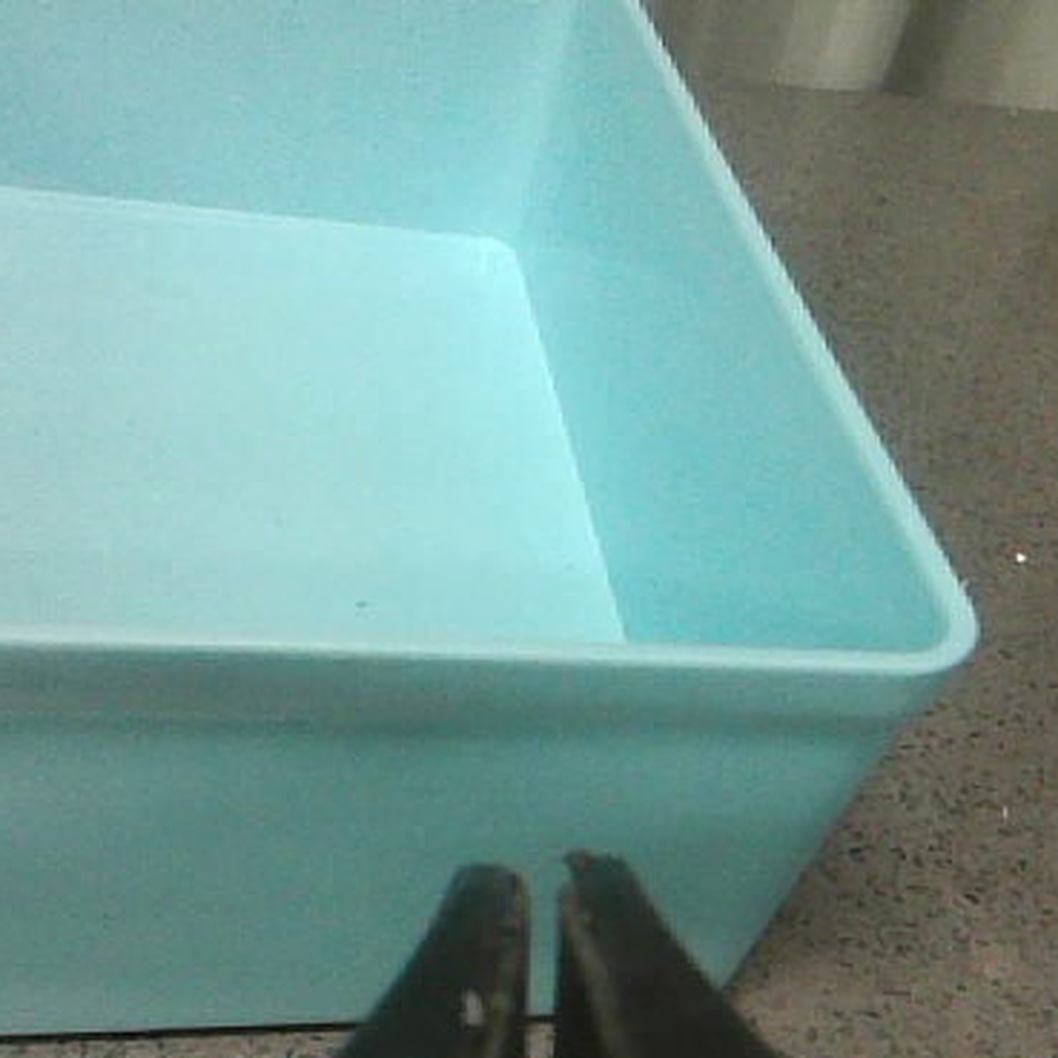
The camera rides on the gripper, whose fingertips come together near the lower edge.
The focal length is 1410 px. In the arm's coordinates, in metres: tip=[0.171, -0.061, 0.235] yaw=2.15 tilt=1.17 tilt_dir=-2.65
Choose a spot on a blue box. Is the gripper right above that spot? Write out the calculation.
Blue box: pixel (242, 465)
Going straight down, the gripper lands: below the image
Offset right in the image: about -0.046 m
Offset up in the image: about 0.222 m
Image right, in the arm's axes = (cos(yaw), sin(yaw)) = (cos(2.15), sin(2.15)) = (-0.547, 0.837)
Image up, in the arm's axes = (-sin(yaw), cos(yaw)) = (-0.837, -0.547)
Move = offset right * image right + offset up * image up = -0.046 * (-0.547, 0.837) + 0.222 * (-0.837, -0.547) = (-0.161, -0.160) m
New position = tip + move = (0.171, -0.061) + (-0.161, -0.160) = (0.010, -0.221) m
Length of the move = sqrt((-0.161)^2 + (-0.160)^2) = 0.227 m
Lined up (within 0.02 m)? 0.227 >= 0.02, so no
